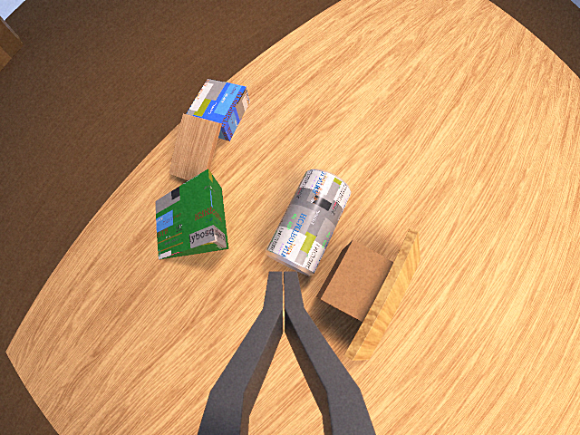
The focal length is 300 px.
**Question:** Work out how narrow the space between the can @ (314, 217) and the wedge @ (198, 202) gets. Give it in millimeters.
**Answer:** approx. 55mm

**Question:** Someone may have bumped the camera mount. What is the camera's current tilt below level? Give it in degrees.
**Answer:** approx. 76 degrees

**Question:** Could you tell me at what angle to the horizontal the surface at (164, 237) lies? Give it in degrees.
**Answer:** approx. 34 degrees

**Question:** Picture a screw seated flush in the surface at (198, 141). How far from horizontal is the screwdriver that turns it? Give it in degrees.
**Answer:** approx. 62 degrees

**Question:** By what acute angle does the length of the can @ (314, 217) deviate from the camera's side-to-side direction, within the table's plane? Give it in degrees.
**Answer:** approx. 64 degrees

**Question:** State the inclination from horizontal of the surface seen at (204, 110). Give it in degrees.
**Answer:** approx. 0 degrees

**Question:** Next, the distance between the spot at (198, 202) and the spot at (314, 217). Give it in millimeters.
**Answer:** approx. 145mm

